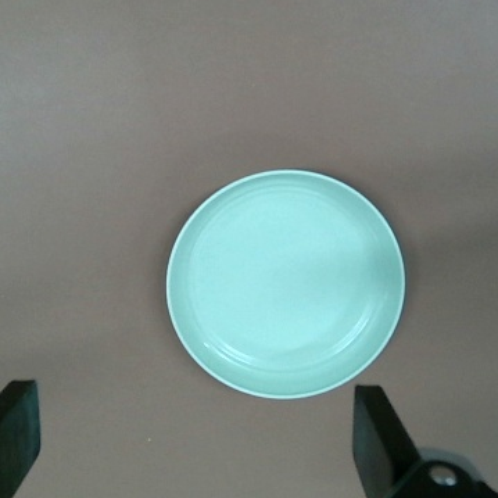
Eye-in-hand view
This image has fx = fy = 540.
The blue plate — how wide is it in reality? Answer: About 19.8 centimeters
